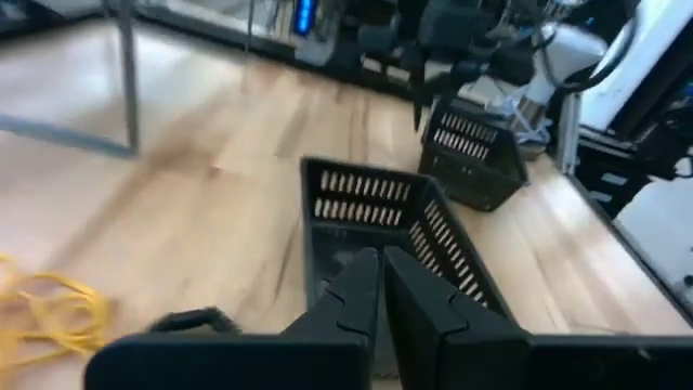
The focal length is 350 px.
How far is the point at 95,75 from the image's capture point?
378 millimetres

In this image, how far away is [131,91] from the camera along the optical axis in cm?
26.0

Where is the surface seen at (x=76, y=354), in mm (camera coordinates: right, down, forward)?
(-128, 73, 162)

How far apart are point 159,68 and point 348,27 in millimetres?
284

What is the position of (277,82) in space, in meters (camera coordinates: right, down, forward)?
(-0.103, -0.166, 0.503)

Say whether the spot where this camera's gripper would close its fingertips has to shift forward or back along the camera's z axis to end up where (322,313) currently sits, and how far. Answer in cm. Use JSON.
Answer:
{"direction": "back", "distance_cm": 4.5}

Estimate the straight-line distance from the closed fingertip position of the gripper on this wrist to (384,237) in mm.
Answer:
180

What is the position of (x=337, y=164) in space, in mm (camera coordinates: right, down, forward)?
(-9, -26, 261)

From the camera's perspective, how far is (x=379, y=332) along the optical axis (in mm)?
215

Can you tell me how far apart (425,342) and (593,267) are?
357mm

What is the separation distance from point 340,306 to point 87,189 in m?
0.258

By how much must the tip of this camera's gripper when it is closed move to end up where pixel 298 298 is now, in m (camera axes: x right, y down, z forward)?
(-0.042, 0.044, 0.112)

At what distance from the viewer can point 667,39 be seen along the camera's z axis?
3.006m

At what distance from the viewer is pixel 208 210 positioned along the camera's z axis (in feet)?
0.861

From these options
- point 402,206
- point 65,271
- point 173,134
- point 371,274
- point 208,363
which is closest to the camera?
point 208,363

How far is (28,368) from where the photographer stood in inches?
5.99

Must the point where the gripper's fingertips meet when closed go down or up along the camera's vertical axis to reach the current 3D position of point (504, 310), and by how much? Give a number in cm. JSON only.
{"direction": "down", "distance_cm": 4.0}

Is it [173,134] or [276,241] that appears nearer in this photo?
[276,241]

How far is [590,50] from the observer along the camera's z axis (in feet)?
1.456

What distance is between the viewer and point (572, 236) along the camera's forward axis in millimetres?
379

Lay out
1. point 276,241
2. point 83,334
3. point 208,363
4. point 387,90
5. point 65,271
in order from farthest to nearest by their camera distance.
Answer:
point 387,90 > point 276,241 > point 65,271 > point 83,334 > point 208,363

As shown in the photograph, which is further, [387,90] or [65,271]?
[387,90]

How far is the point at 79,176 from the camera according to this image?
25.5 centimetres

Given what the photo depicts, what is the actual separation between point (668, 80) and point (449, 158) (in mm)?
4206

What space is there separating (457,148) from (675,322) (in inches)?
10.32

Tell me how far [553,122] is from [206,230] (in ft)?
1.839
